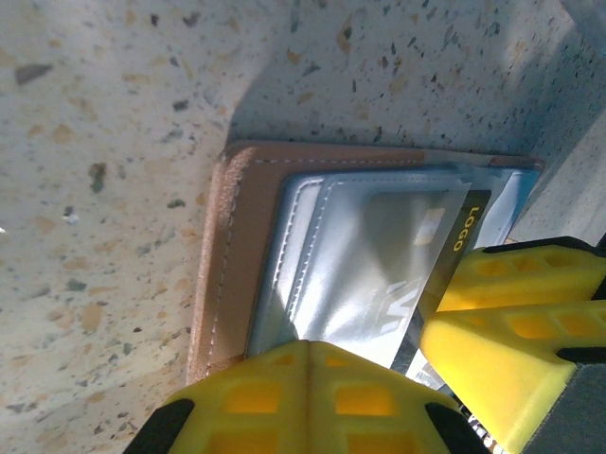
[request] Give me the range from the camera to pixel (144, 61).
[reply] Somewhere near 4.7 cm.
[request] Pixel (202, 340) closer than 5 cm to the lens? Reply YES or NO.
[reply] NO
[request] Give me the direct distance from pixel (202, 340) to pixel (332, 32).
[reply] approx 6.2 cm
